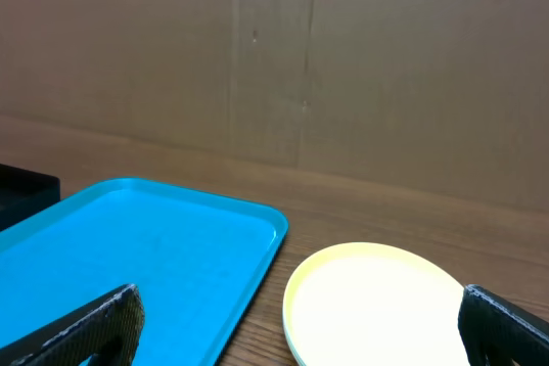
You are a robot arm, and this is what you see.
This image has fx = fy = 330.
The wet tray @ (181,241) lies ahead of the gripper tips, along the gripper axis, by 270 millimetres.
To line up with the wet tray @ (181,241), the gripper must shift left.
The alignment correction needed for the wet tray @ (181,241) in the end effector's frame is 149 millimetres to the left and 169 millimetres down.
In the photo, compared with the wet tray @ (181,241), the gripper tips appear lower.
